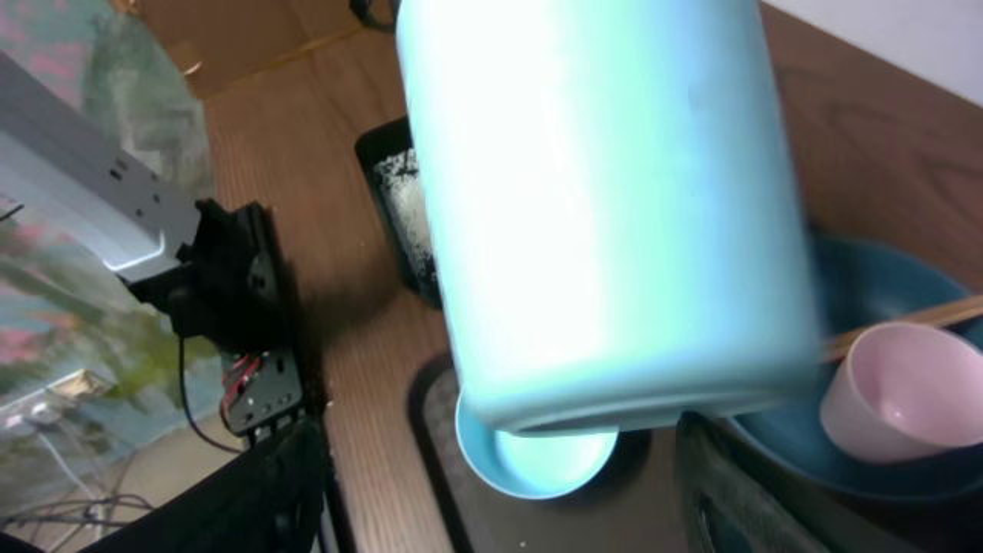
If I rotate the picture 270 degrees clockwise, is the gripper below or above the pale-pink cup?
below
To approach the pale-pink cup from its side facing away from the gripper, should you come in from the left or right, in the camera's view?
right
